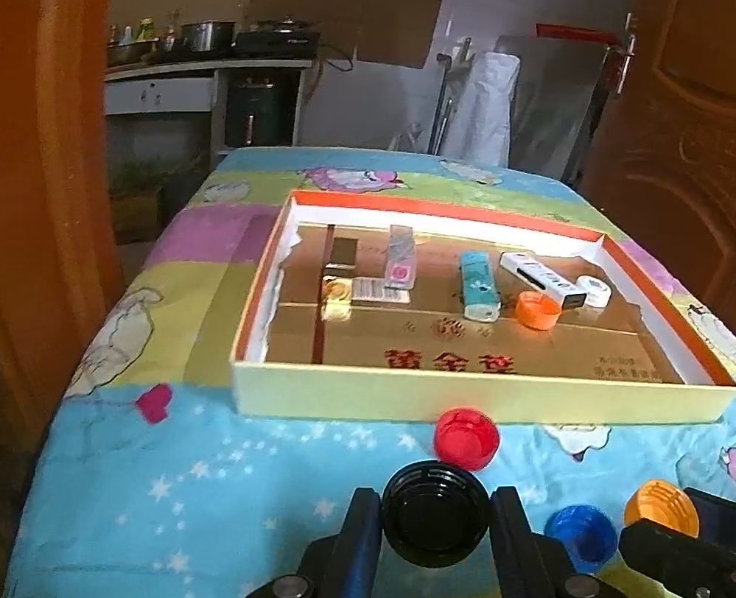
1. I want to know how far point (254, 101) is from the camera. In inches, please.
About 63.8 in.
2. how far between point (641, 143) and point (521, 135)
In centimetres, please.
About 83.5 cm.
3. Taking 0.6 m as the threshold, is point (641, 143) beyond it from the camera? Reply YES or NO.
YES.
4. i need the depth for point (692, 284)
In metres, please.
About 0.693 m.
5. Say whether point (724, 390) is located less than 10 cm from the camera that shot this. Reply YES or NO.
NO.
